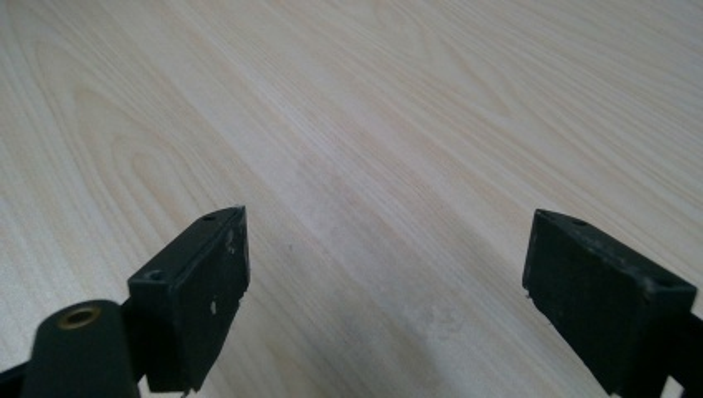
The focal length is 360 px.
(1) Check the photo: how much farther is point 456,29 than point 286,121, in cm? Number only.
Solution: 5.5
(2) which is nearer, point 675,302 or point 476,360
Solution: point 675,302
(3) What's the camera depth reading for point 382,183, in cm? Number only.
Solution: 16.7
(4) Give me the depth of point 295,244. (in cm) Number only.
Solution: 14.7
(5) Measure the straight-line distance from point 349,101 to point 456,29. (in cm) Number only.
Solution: 10.1
